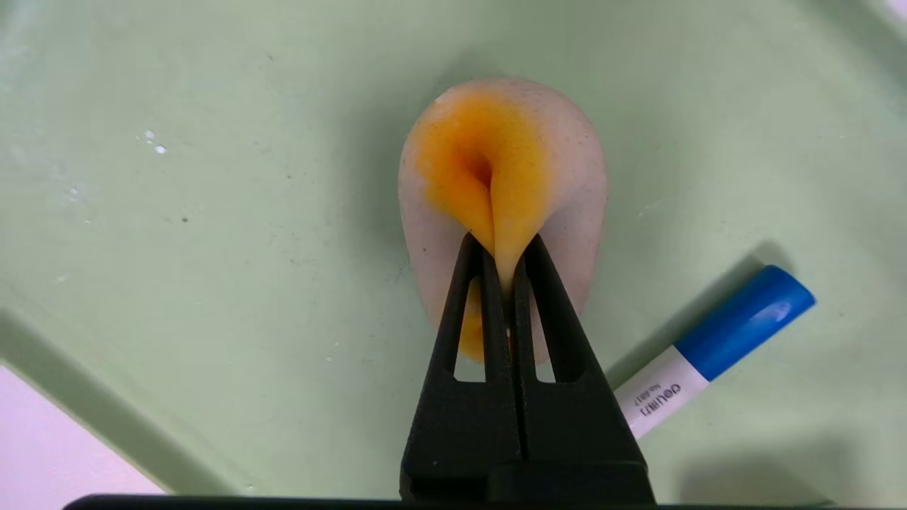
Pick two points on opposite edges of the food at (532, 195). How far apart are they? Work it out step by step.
True size ≈ 5.8 cm
Endpoints: (400, 207), (606, 189)
Size in pixels = sqrt((606 - 400)^2 + (207 - 189)^2) = 207 px
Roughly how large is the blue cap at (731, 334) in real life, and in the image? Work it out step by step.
True size ≈ 3.8 cm
Endpoints: (694, 366), (796, 280)
Size in pixels = sqrt((796 - 694)^2 + (366 - 280)^2) = 133 px
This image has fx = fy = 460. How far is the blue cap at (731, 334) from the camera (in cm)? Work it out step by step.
Distance = focal length * true size / size in pixels = 460 * 3.8 / 133 = 13.1 cm
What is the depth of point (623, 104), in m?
0.138
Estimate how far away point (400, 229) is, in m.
0.154
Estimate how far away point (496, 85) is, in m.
0.122
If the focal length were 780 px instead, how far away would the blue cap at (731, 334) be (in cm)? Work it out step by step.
Distance = focal length * true size / size in pixels = 780 * 3.8 / 133 = 22.3 cm
